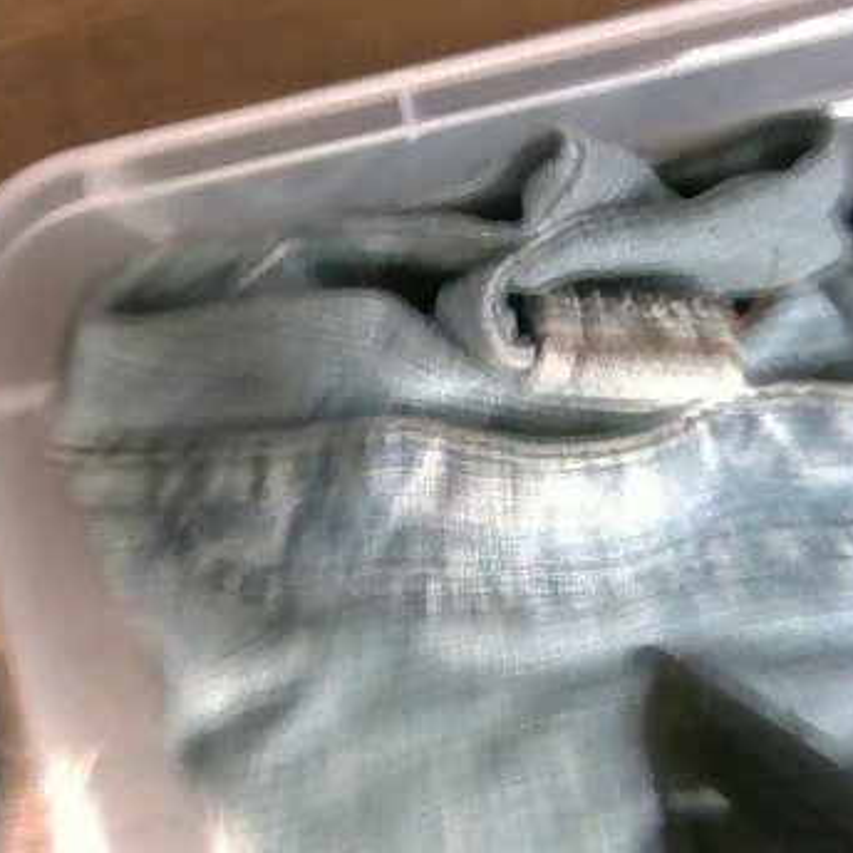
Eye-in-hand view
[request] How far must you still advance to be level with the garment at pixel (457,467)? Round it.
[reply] 4 cm in the pointing direction.
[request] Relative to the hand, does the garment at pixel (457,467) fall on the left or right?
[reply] Right, judging by the image.
